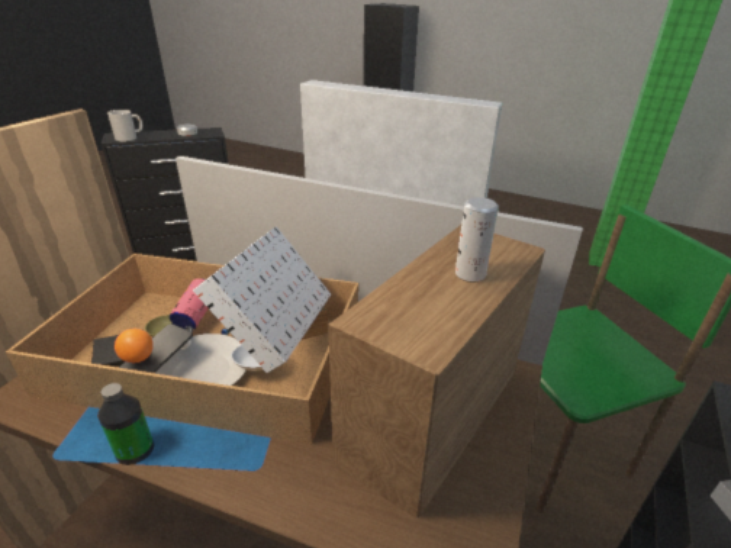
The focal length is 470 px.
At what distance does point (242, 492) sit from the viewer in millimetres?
813

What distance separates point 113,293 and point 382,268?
67.4cm

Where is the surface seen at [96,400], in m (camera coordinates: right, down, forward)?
(-0.534, 0.253, 0.962)

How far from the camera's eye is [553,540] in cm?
138.9

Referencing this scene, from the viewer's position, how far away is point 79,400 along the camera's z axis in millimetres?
973

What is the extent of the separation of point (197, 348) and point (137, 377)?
221mm

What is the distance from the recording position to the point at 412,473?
0.72 m

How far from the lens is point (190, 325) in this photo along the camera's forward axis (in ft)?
3.72

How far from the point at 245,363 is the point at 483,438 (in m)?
0.53

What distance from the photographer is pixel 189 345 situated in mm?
1097

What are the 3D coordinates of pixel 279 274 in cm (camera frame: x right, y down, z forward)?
(-18.2, 0.2, 101.6)

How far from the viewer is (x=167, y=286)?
1.30 metres

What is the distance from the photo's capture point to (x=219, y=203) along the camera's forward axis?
4.556 feet

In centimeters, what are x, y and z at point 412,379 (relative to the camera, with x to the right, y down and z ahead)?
(6.4, 14.2, 62.9)

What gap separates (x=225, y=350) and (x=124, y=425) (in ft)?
1.05

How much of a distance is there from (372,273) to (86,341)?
70.6 cm

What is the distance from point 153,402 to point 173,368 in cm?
14.2

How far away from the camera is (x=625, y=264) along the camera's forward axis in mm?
1477

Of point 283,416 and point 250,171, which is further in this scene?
point 250,171
